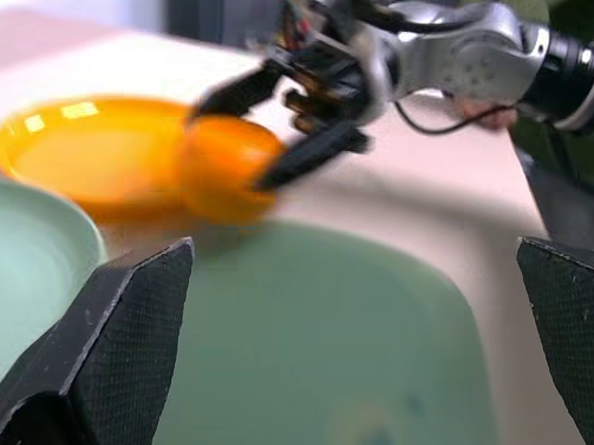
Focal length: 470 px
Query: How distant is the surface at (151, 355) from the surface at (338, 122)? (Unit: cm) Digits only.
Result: 23
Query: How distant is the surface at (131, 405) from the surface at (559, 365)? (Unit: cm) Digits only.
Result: 7
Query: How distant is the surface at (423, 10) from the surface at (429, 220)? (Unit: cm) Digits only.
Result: 17
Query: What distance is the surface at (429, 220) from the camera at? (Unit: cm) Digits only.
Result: 39
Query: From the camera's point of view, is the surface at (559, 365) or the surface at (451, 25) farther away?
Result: surface at (451, 25)
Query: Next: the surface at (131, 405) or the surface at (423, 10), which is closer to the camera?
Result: surface at (131, 405)
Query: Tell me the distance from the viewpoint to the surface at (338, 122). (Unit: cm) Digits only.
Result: 29
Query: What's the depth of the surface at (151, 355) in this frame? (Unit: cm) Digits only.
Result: 8
